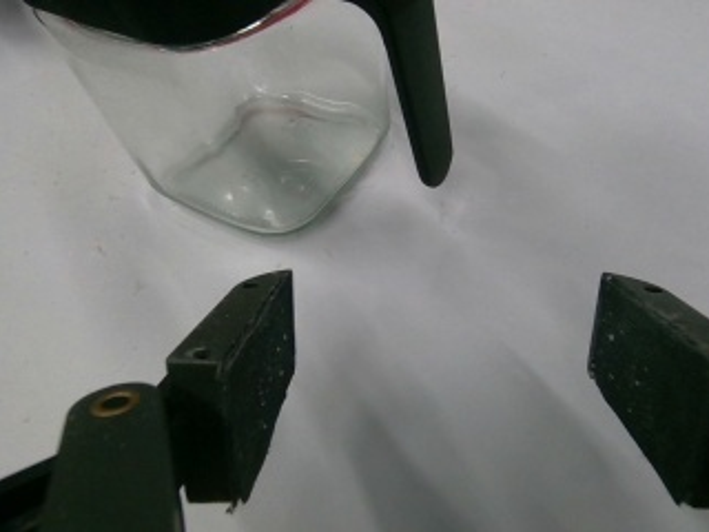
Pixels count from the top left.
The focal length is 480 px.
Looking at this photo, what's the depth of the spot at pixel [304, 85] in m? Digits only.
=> 0.206
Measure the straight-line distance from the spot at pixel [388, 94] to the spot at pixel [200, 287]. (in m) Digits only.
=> 0.106
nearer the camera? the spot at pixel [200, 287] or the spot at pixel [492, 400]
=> spot at pixel [492, 400]
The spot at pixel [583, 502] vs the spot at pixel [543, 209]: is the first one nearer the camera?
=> yes
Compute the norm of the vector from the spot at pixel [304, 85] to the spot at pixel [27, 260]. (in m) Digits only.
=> 0.121
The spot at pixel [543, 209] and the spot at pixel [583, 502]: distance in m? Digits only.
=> 0.085
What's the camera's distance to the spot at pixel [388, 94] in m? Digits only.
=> 0.194
